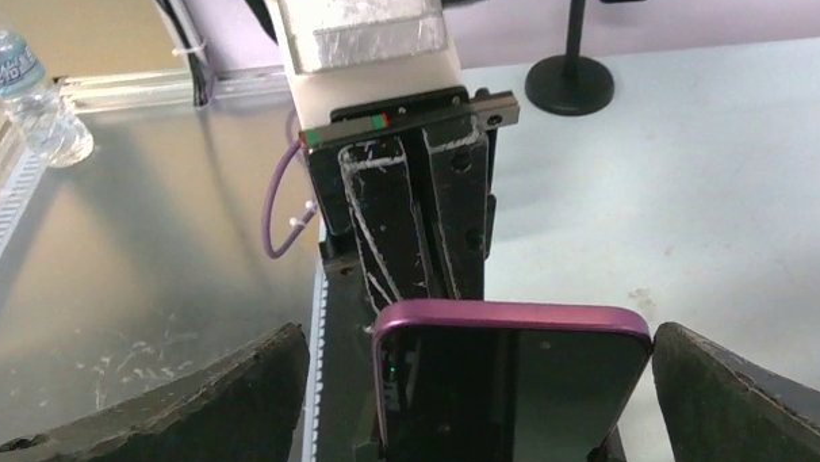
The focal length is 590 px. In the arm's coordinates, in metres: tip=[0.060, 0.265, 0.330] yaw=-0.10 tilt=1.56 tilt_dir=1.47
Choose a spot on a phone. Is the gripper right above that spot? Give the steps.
Phone: at (505, 377)
Spot straight below the gripper: (476, 333)
Offset right in the picture: about 0.007 m
Offset up in the picture: about -0.005 m
Picture right, in the arm's axes = (cos(yaw), sin(yaw)) = (cos(-0.10), sin(-0.10)) = (0.995, -0.100)
Picture up, in the arm's axes = (-sin(yaw), cos(yaw)) = (0.100, 0.995)
Move = offset right * picture right + offset up * picture up = 0.007 * (0.995, -0.100) + (-0.005) * (0.100, 0.995) = (0.006, -0.006) m
New position = tip + move = (0.060, 0.265) + (0.006, -0.006) = (0.066, 0.259) m
Length of the move = sqrt(0.006^2 + (-0.006)^2) = 0.008 m
Lined up (within 0.02 m)? 0.008 < 0.02, so yes
